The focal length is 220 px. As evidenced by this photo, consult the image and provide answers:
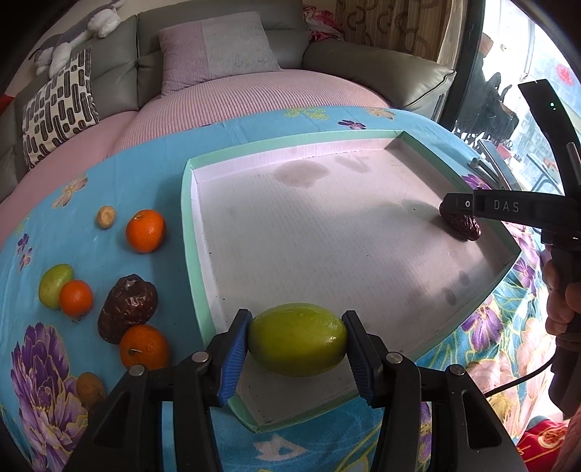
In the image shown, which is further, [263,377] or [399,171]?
[399,171]

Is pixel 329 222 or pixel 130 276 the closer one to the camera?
pixel 130 276

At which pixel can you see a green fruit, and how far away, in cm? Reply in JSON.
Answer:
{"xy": [298, 340], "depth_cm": 9.5}

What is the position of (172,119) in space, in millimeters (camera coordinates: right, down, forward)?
(-250, -279, 342)

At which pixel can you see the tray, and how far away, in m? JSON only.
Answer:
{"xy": [189, 232], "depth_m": 0.145}

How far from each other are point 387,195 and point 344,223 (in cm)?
6.9

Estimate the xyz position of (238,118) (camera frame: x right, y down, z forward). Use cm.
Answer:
(-9.3, -22.9, 31.3)

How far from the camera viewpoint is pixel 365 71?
1.662 ft

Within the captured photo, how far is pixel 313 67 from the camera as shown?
661 mm

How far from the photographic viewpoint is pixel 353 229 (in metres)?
0.183

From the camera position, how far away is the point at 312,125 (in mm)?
303

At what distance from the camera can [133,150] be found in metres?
0.264

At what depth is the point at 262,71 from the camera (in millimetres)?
547

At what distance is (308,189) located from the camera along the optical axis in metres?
0.210

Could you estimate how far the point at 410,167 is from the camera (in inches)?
9.89

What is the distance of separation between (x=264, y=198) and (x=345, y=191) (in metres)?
0.080

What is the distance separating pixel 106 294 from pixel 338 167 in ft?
0.873

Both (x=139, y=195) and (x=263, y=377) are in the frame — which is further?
(x=139, y=195)

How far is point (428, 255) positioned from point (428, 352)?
0.101m
